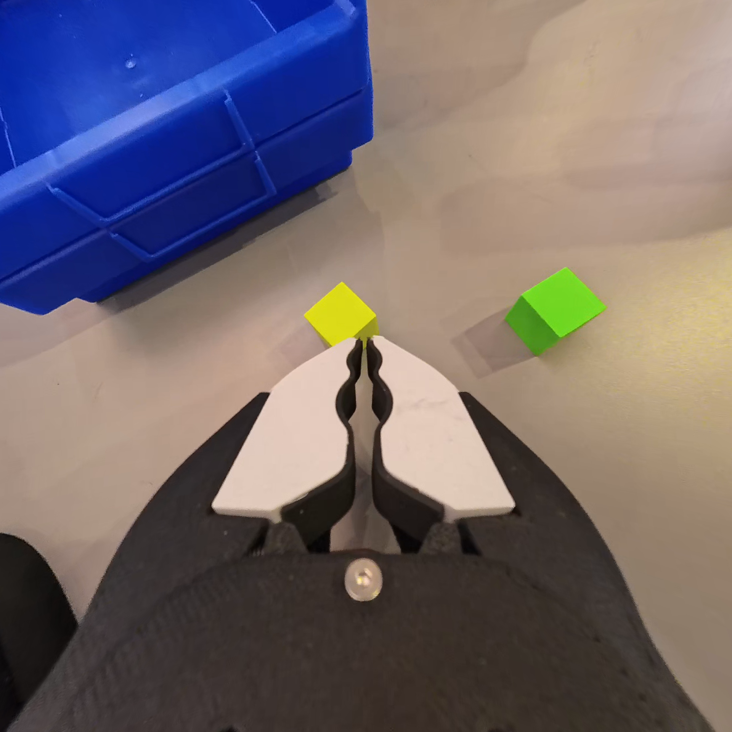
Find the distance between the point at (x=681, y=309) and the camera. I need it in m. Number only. 0.153
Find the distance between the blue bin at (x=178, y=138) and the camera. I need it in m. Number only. 0.125
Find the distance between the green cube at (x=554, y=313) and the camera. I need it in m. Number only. 0.134
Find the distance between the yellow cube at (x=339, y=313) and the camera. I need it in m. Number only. 0.145
